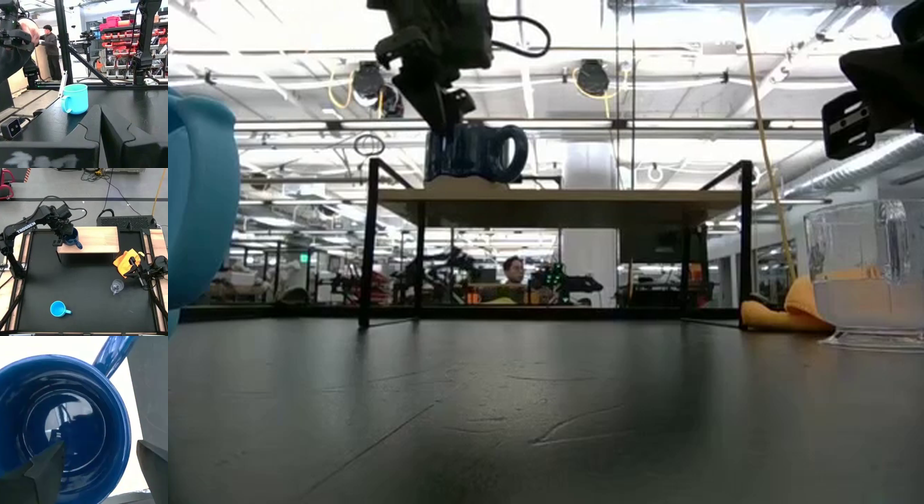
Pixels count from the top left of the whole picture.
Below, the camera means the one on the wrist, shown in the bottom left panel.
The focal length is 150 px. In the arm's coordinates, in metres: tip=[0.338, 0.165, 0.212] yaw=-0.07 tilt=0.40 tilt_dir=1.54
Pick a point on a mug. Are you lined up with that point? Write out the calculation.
Mug: pixel (45, 429)
Spot straight below the gripper: (99, 443)
Error right in the image ~ -0.053 m
Error up in the image ~ 0.014 m
Image right, in the arm's axes = (cos(yaw), sin(yaw)) = (cos(-0.07), sin(-0.07)) = (0.998, -0.070)
Image up, in the arm's axes = (-sin(yaw), cos(yaw)) = (0.070, 0.998)
Move = error right * image right + error up * image up = -0.053 * (0.998, -0.070) + 0.014 * (0.070, 0.998) = (-0.052, 0.018) m
Goal = tip + move = (0.338, 0.165) + (-0.052, 0.018) = (0.286, 0.183) m
Length of the move = sqrt((-0.052)**2 + 0.018**2) = 0.055 m
Lined up (within 0.02 m)? 0.055 >= 0.02, so no
